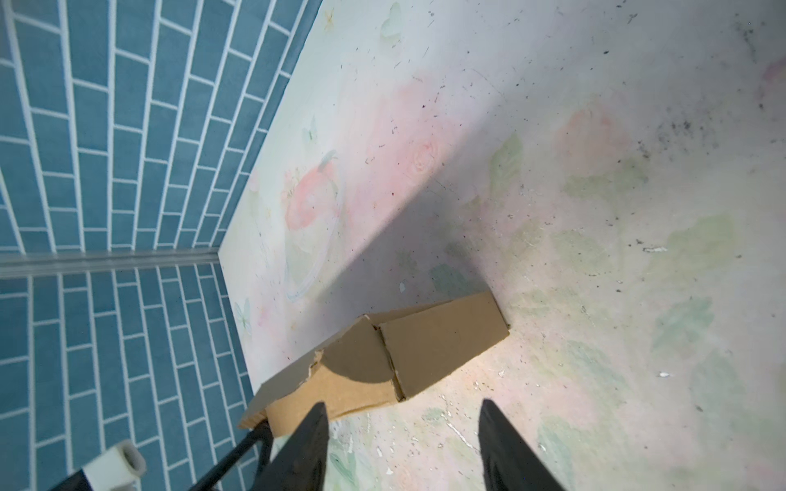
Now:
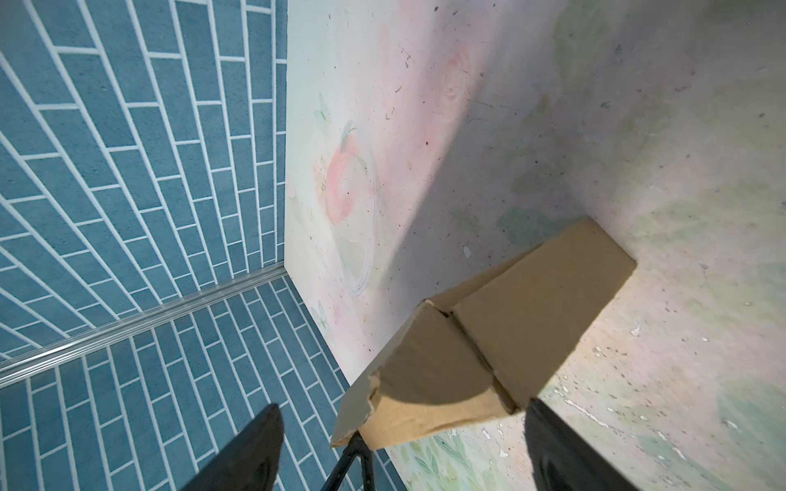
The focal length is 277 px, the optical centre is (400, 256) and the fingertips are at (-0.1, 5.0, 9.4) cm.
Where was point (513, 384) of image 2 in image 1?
[404, 382]
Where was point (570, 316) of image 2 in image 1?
[453, 351]
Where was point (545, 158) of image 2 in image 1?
[470, 236]
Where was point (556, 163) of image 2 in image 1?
[476, 242]
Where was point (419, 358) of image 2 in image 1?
[350, 349]
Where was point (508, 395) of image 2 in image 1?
[400, 388]
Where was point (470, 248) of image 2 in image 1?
[405, 285]
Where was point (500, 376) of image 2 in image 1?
[398, 375]
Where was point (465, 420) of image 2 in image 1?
[368, 406]
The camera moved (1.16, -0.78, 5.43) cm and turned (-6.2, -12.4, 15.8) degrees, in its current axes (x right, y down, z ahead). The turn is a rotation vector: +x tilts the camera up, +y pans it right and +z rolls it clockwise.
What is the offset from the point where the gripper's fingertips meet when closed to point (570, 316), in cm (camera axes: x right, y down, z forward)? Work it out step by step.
Same point in image 1: (453, 351)
Lens distortion: small
Without the rotation = (453, 351) rotated by (6.2, 12.4, -15.8) degrees = (537, 298)
Parallax in x = 537 - 570 = -33 px
Pixels from centre = 537 - 400 = 137 px
Depth = (focal length * move right - pixels from centre * move ahead) / parallax = (277 * 1.16 - 137 * 5.43) / (-33) = (321.32 - 743.91) / (-33) = -422.59 / (-33) = 12.8 cm
Right of the camera ≈ 7.9 cm
Down from the camera ≈ 2.6 cm
Offset = (right, down, depth) - fingertips = (7.9, 2.6, 12.8) - (-0.1, 5.0, 9.4) = (8.0, -2.4, 3.4) cm
Would the fingertips close on that exact spot? no
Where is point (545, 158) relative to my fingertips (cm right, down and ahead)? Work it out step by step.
Same point in image 1: (470, 236)
Lens distortion: small
Without the rotation = (470, 236) rotated by (6.2, 12.4, -15.8) degrees = (526, 174)
Parallax in x = 526 - 545 = -19 px
Pixels from centre = 526 - 400 = 126 px
Depth = (focal length * move right - pixels from centre * move ahead) / parallax = (277 * 1.16 - 126 * 5.43) / (-19) = (321.32 - 684.18) / (-19) = -362.86 / (-19) = 19.1 cm
Right of the camera ≈ 10.0 cm
Down from the camera ≈ -6.4 cm
Offset = (right, down, depth) - fingertips = (10.0, -6.4, 19.1) - (-0.1, 5.0, 9.4) = (10.1, -11.4, 9.7) cm
Would the fingertips close on that exact spot? no
